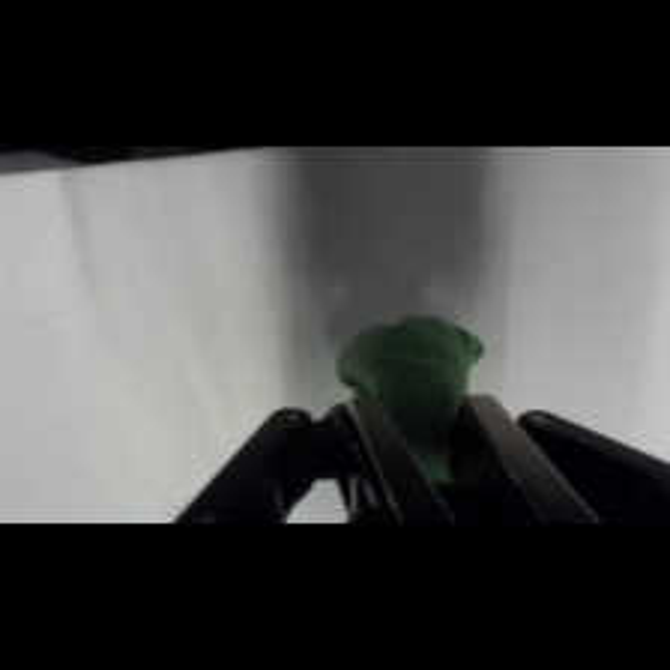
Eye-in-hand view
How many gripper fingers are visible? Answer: Two fingers
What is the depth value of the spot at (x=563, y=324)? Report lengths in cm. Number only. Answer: 22.4
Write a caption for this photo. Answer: A black gripper holds a green object over a pale, shadowed surface.
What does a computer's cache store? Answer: Frequently used data
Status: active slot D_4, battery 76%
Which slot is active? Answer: The active slot is D_4.
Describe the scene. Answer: A black gripper reaches in from the bottom of the view with a soft-looking green object between its fingers. Behind it is a pale, slightly wrinkled surface with a broad dark shadow across it. Black bands fill the top and bottom of the picture.
